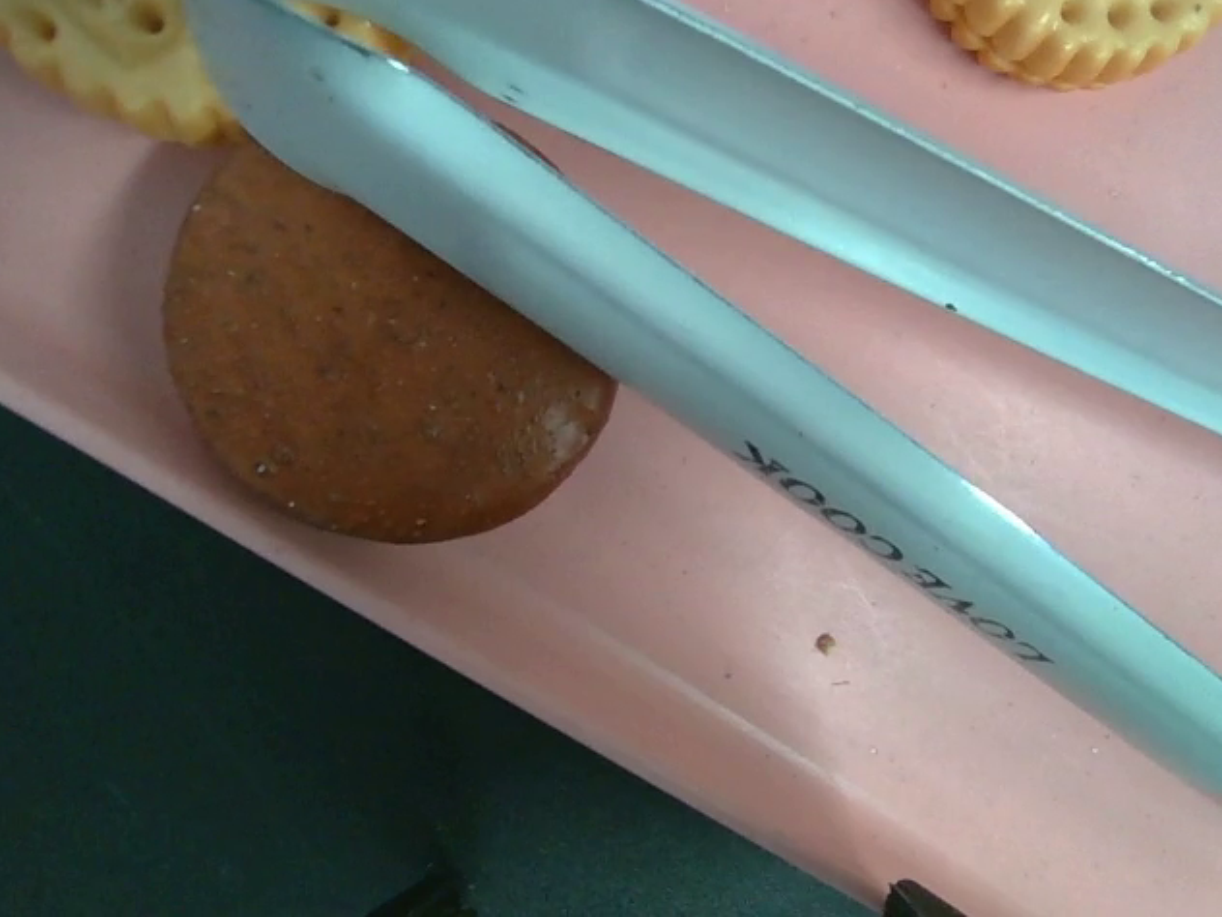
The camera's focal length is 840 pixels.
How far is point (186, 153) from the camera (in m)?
0.09
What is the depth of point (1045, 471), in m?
0.12
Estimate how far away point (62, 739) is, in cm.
9.8
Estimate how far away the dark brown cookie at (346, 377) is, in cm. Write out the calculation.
Physical size: about 4.0 cm
Edge pixels: (173, 257), (534, 507)
Size in the image = sqrt((534 - 173)^2 + (507 - 257)^2) = 439 px
Distance from the camera = focal length * physical size / size in the image = 840 * 4.0 / 439 = 7.7 cm
